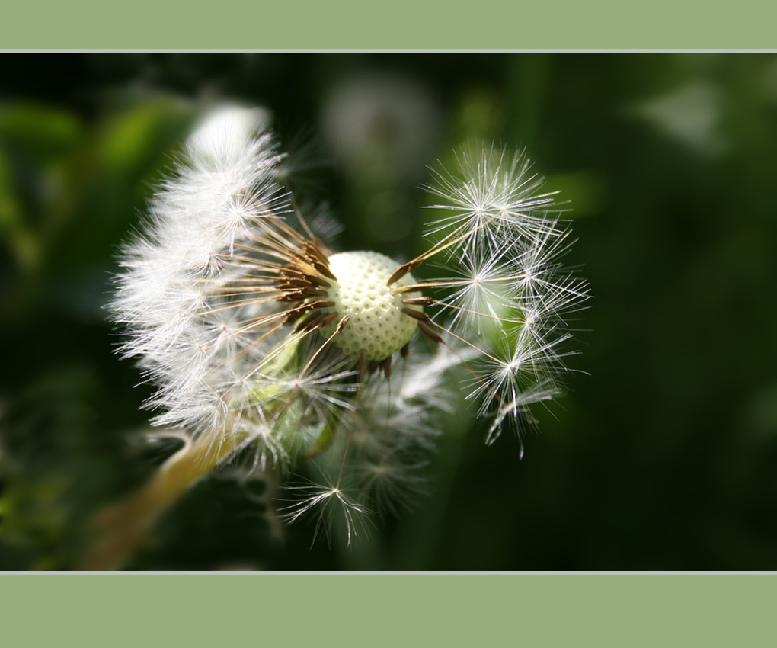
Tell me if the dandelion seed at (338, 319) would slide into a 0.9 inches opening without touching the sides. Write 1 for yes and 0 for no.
0
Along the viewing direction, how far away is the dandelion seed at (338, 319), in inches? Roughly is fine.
2 inches
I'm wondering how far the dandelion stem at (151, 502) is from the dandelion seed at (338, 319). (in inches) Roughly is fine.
1 inch
